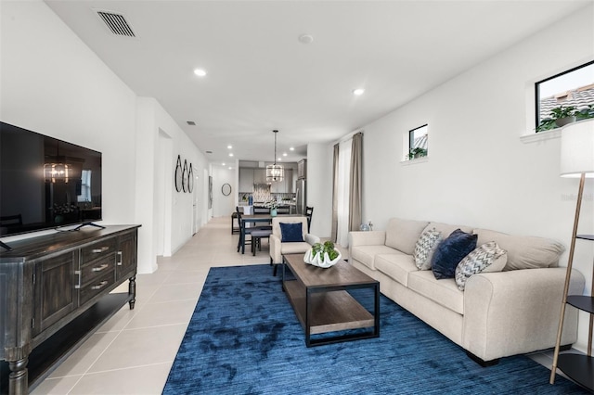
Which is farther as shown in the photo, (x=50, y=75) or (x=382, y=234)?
(x=382, y=234)

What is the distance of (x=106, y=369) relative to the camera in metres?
1.86

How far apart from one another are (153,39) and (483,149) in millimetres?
3749

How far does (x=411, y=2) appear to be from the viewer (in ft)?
6.63

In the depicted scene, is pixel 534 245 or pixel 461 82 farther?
pixel 461 82

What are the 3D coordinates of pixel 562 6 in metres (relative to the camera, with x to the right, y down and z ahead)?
(2.18, -1.57, 2.08)

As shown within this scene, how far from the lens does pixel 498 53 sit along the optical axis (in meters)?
2.76

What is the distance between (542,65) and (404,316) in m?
2.80

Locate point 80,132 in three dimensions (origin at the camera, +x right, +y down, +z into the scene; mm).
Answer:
(-2272, -686, 2654)

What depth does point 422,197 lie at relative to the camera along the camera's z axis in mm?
3896

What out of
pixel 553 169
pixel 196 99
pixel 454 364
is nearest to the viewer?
pixel 454 364

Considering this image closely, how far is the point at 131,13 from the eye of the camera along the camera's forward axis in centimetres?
216

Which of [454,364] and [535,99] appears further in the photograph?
[535,99]

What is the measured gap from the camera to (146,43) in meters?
2.59

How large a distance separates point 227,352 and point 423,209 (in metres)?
3.28

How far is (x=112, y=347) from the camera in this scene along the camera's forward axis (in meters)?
2.13

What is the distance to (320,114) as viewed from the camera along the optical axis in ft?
15.9

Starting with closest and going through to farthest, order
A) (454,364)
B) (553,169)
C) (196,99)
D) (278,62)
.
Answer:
1. (454,364)
2. (553,169)
3. (278,62)
4. (196,99)

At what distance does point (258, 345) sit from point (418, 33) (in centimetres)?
320

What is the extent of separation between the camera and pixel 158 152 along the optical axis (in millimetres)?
4480

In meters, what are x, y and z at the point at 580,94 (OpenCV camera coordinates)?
(2.49, -0.91, 2.23)

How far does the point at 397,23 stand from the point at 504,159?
1.80 metres

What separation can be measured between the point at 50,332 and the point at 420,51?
3.91 metres
